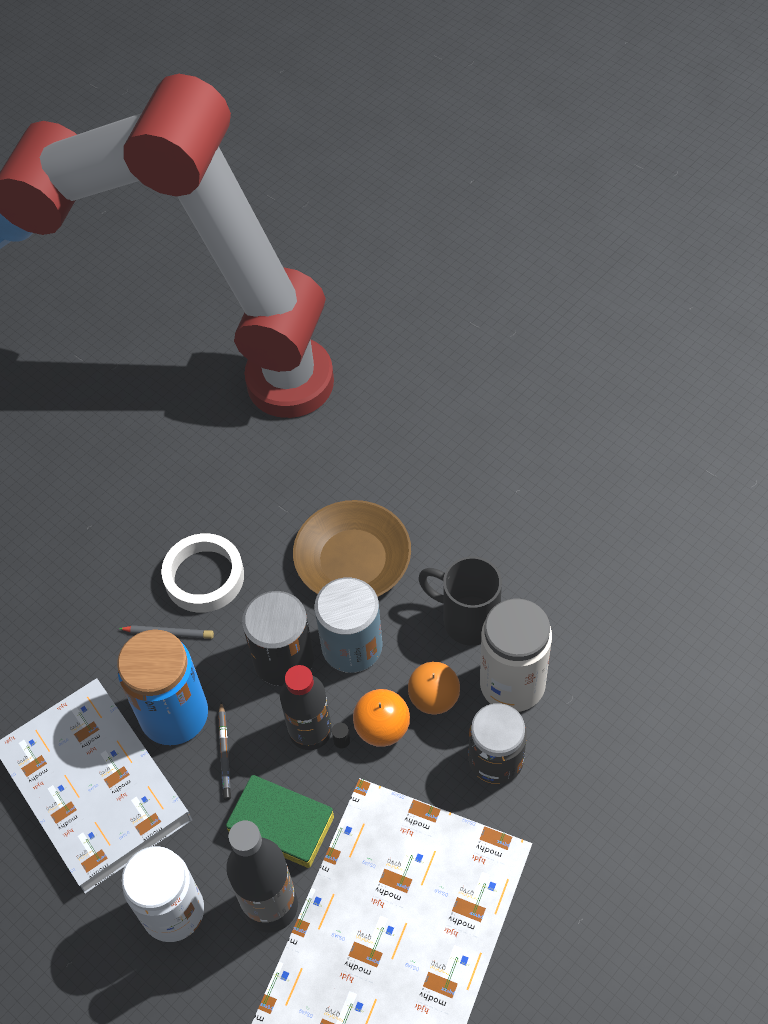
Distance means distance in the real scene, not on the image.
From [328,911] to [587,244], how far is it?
102.6 centimetres

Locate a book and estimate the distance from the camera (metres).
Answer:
(92,784), 1.593 metres

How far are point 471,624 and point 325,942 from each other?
0.396m

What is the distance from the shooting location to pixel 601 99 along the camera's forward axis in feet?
7.175

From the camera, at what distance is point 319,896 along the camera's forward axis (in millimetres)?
1544

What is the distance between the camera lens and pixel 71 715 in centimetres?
163.9

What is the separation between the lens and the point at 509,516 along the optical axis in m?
1.792

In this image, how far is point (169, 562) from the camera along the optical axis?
1.750 m

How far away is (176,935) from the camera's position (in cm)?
150.2

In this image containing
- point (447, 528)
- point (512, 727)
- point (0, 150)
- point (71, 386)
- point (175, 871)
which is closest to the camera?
point (175, 871)

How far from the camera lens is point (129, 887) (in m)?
1.429

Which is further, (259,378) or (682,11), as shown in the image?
(682,11)

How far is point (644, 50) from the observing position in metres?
2.242

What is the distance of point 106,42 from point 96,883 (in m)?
1.408

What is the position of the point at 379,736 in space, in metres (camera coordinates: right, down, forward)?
(-0.005, 0.255, 1.593)

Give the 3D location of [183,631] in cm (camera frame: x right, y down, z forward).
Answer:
(-24.5, 14.6, 171.3)

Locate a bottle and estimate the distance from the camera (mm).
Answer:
(260, 879), 1395 mm

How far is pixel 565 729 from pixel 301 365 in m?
0.587
